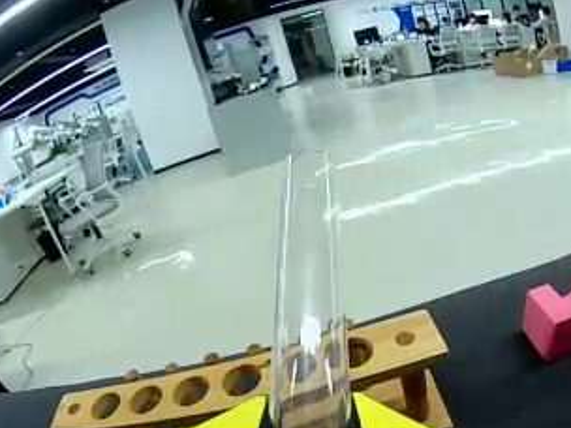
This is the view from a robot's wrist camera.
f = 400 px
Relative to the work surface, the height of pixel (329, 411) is 13.5 centimeters.
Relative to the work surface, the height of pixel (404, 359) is 8.2 centimeters.
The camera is 22.5 centimeters above the work surface.
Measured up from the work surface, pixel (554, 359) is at 0.0 centimeters.
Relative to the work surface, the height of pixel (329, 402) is 13.6 centimeters.
